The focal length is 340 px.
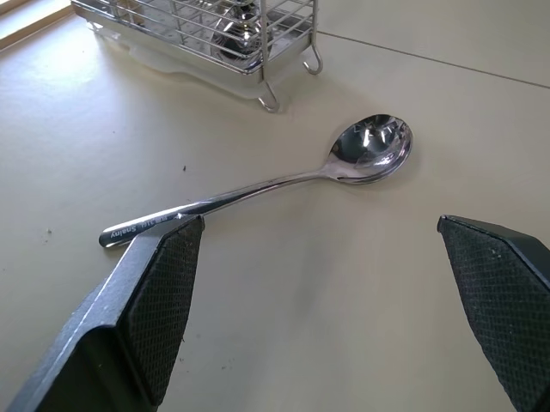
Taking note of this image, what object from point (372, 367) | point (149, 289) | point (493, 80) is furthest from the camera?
point (493, 80)

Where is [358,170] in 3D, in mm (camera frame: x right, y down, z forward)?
(49, -20, 189)

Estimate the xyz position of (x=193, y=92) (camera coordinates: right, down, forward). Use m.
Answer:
(-0.057, -0.084, 0.250)

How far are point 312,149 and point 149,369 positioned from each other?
0.164m

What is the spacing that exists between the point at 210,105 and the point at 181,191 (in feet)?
0.262

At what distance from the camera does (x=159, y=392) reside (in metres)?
0.068

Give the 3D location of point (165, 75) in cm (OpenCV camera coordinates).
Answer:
(-8.3, -10.3, 26.6)

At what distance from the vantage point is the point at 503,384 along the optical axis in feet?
0.237

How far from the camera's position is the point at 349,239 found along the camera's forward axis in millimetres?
168

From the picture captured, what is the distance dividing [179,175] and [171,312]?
0.136 metres

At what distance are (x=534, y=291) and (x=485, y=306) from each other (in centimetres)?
1.6

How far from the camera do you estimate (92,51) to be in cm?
29.5

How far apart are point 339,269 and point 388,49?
0.677 ft

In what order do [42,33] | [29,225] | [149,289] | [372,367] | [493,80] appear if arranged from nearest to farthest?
[149,289]
[372,367]
[29,225]
[493,80]
[42,33]

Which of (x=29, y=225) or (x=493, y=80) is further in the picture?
(x=493, y=80)

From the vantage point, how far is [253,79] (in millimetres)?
227

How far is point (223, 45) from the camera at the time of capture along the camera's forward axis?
0.759ft

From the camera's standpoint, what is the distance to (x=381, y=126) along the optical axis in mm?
201

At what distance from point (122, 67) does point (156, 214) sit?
165 millimetres

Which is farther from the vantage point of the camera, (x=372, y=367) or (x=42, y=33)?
(x=42, y=33)

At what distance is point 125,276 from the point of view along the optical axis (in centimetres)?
6.5

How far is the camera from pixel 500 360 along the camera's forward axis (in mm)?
73

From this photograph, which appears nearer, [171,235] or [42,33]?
[171,235]
